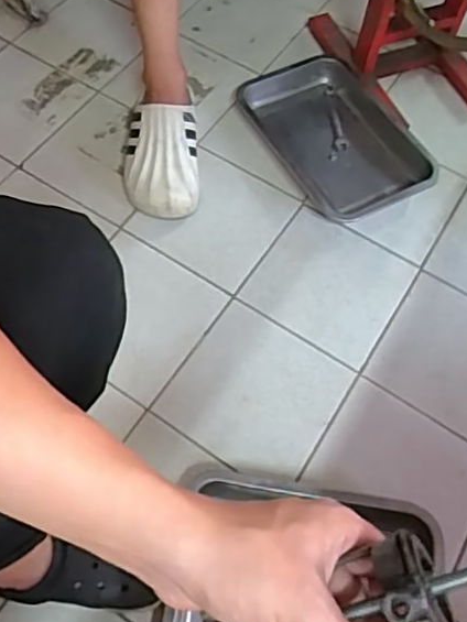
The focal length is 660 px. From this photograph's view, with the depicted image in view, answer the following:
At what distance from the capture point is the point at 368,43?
1.021m

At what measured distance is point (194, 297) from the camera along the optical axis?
905mm

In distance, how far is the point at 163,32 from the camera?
0.903m

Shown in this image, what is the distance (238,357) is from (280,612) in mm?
583

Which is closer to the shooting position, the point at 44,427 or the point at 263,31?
the point at 44,427

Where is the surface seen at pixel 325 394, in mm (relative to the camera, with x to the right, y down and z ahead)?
(117, 105, 846)

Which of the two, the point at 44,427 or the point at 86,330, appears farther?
the point at 86,330

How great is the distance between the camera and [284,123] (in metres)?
1.035

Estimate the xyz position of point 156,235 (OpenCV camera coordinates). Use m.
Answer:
(-0.112, -0.112, 0.949)

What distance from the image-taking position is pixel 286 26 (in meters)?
1.142

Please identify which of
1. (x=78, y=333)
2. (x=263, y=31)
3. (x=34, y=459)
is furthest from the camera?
(x=263, y=31)

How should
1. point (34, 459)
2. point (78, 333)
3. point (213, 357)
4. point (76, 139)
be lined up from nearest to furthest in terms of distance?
point (34, 459)
point (78, 333)
point (213, 357)
point (76, 139)

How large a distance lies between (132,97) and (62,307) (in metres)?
0.788

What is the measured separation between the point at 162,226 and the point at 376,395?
1.259 feet

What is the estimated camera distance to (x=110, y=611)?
720 millimetres

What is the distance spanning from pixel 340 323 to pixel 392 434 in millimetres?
159

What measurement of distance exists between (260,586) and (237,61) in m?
0.990

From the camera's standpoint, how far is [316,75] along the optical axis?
106.2cm

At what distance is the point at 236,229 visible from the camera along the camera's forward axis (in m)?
0.955

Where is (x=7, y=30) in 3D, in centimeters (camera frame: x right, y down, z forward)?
(-40.3, -50.0, 112.6)

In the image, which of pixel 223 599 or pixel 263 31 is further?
pixel 263 31

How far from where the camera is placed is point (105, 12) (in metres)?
1.172

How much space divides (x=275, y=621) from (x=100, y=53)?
1020 mm
